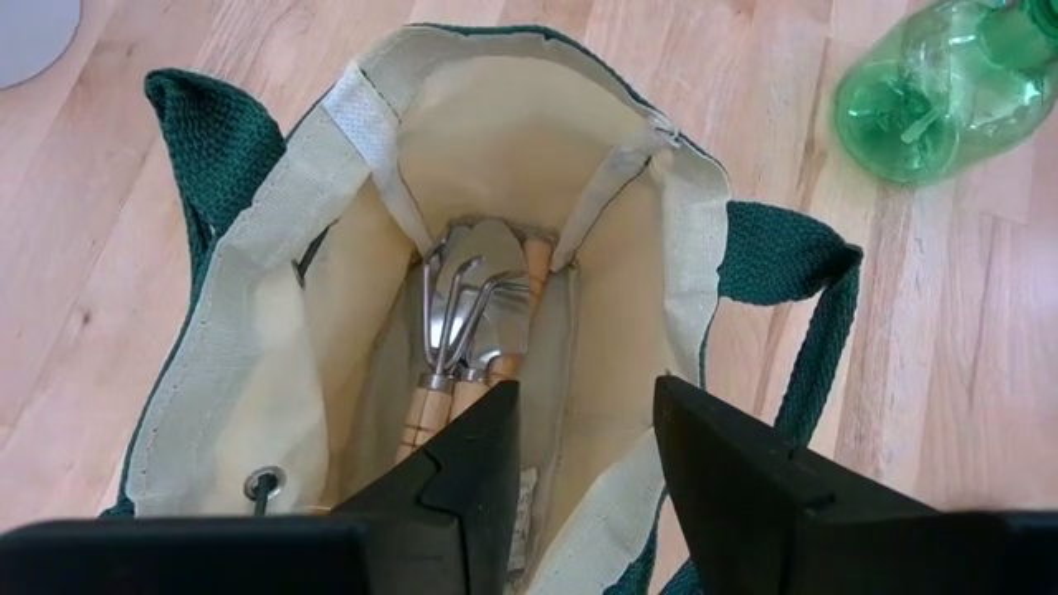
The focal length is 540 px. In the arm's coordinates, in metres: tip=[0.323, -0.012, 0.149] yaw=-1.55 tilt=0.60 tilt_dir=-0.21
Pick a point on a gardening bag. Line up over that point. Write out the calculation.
Gardening bag: at (372, 99)
Spot straight below the gripper: (509, 415)
Offset right in the image ~ -0.048 m
Offset up in the image ~ 0.075 m
Image right, in the arm's axes = (cos(yaw), sin(yaw)) = (cos(-1.55), sin(-1.55)) = (0.021, -1.000)
Image up, in the arm's axes = (-sin(yaw), cos(yaw)) = (1.000, 0.021)
Move = offset right * image right + offset up * image up = -0.048 * (0.021, -1.000) + 0.075 * (1.000, 0.021) = (0.074, 0.050) m
Target = tip + move = (0.323, -0.012) + (0.074, 0.050) = (0.397, 0.038) m
Length of the move = sqrt(0.074**2 + 0.050**2) = 0.089 m
Already lined up (within 0.02 m)? 0.089 >= 0.02, so no
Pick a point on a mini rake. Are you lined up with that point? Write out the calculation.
Mini rake: at (437, 382)
Spot straight below the gripper: (509, 415)
Offset right in the image ~ -0.033 m
Offset up in the image ~ 0.013 m
Image right, in the arm's axes = (cos(yaw), sin(yaw)) = (cos(-1.55), sin(-1.55)) = (0.021, -1.000)
Image up, in the arm's axes = (-sin(yaw), cos(yaw)) = (1.000, 0.021)
Move = offset right * image right + offset up * image up = -0.033 * (0.021, -1.000) + 0.013 * (1.000, 0.021) = (0.012, 0.033) m
Target = tip + move = (0.323, -0.012) + (0.012, 0.033) = (0.335, 0.021) m
Length of the move = sqrt(0.012**2 + 0.033**2) = 0.035 m
Lined up (within 0.02 m)? 0.035 >= 0.02, so no
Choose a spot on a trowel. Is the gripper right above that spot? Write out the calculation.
Trowel: at (488, 248)
Spot straight below the gripper: (509, 415)
Offset right in the image ~ -0.011 m
Offset up in the image ~ 0.074 m
Image right, in the arm's axes = (cos(yaw), sin(yaw)) = (cos(-1.55), sin(-1.55)) = (0.021, -1.000)
Image up, in the arm's axes = (-sin(yaw), cos(yaw)) = (1.000, 0.021)
Move = offset right * image right + offset up * image up = -0.011 * (0.021, -1.000) + 0.074 * (1.000, 0.021) = (0.074, 0.013) m
Target = tip + move = (0.323, -0.012) + (0.074, 0.013) = (0.397, 0.001) m
Length of the move = sqrt(0.074**2 + 0.013**2) = 0.075 m
Lined up (within 0.02 m)? 0.075 >= 0.02, so no
